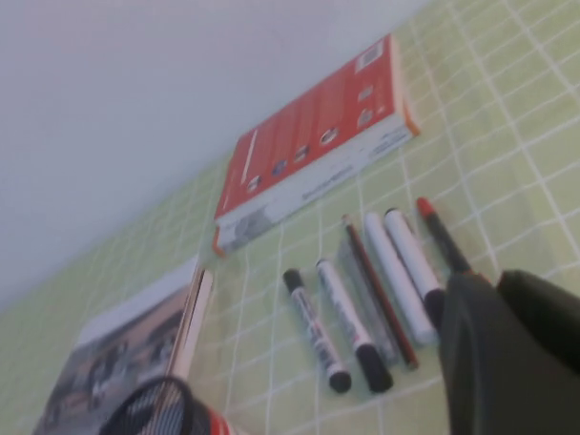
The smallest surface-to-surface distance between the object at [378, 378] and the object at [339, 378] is 10 mm.
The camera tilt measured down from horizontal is 28 degrees.
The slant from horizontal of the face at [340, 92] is 1 degree.
